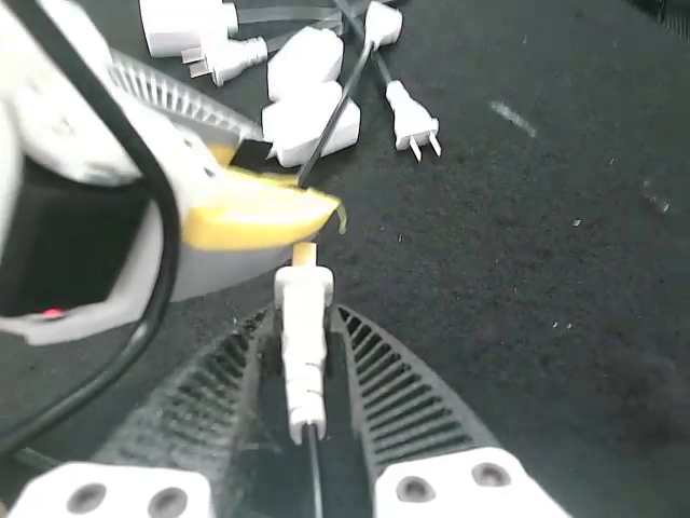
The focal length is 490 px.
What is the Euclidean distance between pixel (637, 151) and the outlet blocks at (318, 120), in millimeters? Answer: 193 mm
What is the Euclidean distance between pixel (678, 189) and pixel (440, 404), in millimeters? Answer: 267 mm
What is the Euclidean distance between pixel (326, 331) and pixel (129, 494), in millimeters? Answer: 60 mm
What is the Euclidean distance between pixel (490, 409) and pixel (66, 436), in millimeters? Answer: 175 mm
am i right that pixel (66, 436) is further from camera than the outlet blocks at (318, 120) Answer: no
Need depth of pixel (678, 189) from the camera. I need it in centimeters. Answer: 28.2 cm
